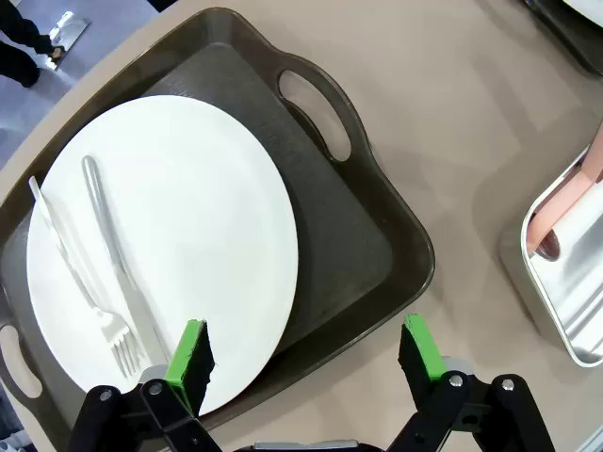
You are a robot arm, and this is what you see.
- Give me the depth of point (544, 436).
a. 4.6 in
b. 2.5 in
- b
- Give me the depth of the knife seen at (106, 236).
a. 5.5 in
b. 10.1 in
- b
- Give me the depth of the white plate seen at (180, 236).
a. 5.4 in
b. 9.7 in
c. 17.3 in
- b
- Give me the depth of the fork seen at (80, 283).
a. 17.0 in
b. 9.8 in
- b
